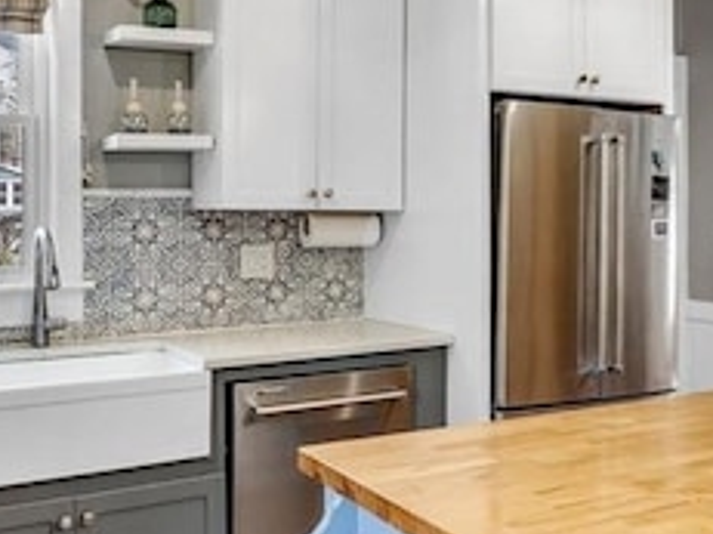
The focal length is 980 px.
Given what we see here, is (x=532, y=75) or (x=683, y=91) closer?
(x=532, y=75)

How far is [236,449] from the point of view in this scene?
118 inches

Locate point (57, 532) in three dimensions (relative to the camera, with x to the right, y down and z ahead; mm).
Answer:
(-795, 710, 2790)

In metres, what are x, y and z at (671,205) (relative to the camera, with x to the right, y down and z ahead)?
(1.14, -0.22, 3.40)

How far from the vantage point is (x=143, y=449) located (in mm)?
2866

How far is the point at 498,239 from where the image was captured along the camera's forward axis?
3.16 m

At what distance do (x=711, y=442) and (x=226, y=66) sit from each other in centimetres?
212

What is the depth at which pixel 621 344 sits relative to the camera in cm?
334

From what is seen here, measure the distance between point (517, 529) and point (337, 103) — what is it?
234cm

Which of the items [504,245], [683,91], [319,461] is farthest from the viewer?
[683,91]

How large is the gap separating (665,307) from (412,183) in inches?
40.0

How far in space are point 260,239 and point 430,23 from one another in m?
1.02

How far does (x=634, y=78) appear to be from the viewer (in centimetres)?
349

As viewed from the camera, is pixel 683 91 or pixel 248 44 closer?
pixel 248 44

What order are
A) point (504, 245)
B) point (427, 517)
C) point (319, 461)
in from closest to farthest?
point (427, 517) < point (319, 461) < point (504, 245)

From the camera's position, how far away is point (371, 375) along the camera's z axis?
3.20 m

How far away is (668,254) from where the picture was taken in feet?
11.2

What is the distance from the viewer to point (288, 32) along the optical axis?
3.40m

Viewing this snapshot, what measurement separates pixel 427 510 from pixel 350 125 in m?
2.23

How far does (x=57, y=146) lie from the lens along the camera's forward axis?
3.34 m

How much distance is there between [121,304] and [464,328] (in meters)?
1.19

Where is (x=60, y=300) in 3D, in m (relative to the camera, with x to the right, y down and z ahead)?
(-0.96, 0.10, 3.35)

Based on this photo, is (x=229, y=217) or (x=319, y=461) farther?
(x=229, y=217)
